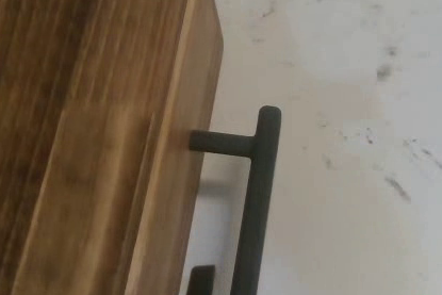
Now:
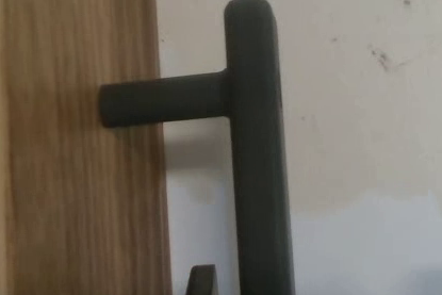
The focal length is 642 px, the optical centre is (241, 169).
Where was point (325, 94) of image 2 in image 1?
[294, 174]
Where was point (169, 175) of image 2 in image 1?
[199, 198]
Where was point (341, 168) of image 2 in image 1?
[294, 213]
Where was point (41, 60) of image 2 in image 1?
[181, 107]
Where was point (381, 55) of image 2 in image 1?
[327, 161]
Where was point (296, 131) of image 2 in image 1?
[274, 189]
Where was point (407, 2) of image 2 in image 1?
[345, 138]
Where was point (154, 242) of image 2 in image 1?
[187, 226]
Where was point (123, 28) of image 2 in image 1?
[201, 112]
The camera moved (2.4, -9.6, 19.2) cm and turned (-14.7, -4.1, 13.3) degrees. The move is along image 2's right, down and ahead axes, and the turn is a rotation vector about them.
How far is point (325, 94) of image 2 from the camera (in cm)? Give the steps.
Match in image 1: (294, 174)
Lens distortion: small
Without the rotation = (294, 174) rotated by (14.7, 4.1, -13.3) degrees = (323, -12)
Shift in y = -12 - 94 = -106 px
Pixels from centre = -12 - 169 = -181 px
Depth = (focal length * move down - pixels from centre * move ahead) / shift = (642 * (-9.6) - (-181) * 19.2) / (-106) = (-6163.2 - (-3475.2)) / (-106) = -2688 / (-106) = 25.4 cm
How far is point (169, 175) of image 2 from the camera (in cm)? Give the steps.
Match in image 1: (199, 198)
Lens distortion: small
Without the rotation = (199, 198) rotated by (14.7, 4.1, -13.3) degrees = (233, 37)
Shift in y = 37 - 175 = -138 px
Pixels from centre = 37 - 169 = -132 px
Depth = (focal length * move down - pixels from centre * move ahead) / shift = (642 * (-9.6) - (-132) * 19.2) / (-138) = (-6163.2 - (-2534.4)) / (-138) = -3628.8 / (-138) = 26.3 cm
